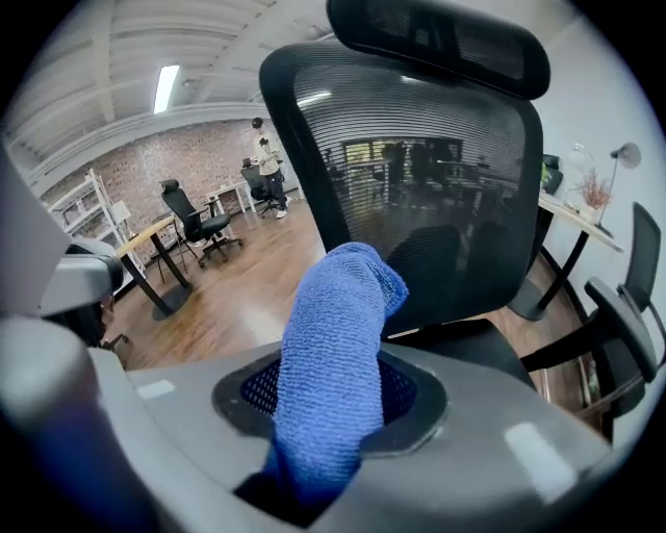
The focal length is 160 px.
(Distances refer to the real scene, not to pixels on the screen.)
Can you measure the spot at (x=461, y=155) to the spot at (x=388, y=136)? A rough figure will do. About 11 cm
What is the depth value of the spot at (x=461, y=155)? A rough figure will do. About 15 cm
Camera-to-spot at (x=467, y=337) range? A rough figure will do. About 32 cm
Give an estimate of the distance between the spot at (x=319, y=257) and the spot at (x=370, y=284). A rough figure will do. About 146 cm
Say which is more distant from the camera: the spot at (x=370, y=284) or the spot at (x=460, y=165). The spot at (x=460, y=165)
